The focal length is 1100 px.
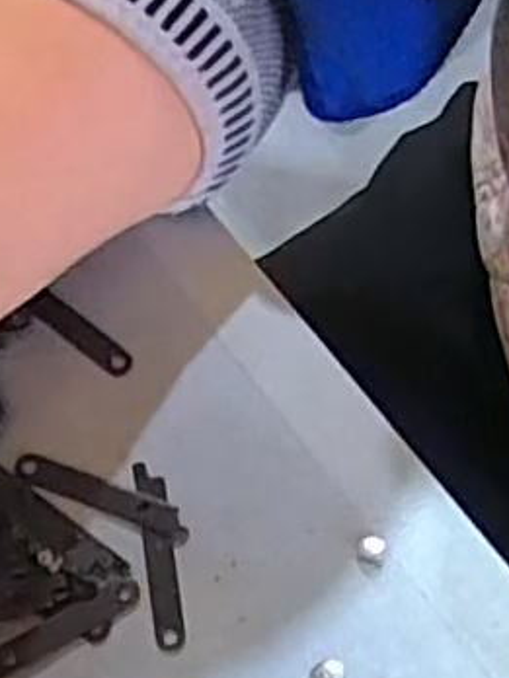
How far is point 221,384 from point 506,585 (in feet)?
0.34

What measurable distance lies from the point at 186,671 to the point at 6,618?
0.05 meters

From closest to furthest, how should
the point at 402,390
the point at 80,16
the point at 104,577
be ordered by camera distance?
the point at 80,16
the point at 104,577
the point at 402,390

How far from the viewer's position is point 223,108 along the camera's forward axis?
1.024 ft

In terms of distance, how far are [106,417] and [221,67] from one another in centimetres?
10.5

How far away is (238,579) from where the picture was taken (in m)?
0.31

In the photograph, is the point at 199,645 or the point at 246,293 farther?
the point at 246,293

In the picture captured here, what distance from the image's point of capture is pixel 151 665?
1.004ft

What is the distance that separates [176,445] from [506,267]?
0.598ft

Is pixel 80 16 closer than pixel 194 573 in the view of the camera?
Yes

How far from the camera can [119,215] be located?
30.9 centimetres

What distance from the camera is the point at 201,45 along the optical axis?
0.30m

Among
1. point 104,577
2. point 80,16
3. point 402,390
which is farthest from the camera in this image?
point 402,390

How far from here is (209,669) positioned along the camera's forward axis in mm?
305

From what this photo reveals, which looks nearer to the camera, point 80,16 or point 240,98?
point 80,16

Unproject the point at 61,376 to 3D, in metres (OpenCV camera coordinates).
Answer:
(-0.058, 0.012, 0.333)

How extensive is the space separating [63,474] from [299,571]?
75 millimetres

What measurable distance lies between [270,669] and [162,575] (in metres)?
0.04

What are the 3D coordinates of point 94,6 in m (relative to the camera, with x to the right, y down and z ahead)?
(-0.039, -0.081, 0.283)

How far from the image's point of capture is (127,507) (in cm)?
31.8

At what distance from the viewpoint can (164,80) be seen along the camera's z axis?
29.6 cm

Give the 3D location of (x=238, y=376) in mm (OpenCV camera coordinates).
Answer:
(-5, 12, 333)

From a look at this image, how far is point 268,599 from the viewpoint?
31.1cm
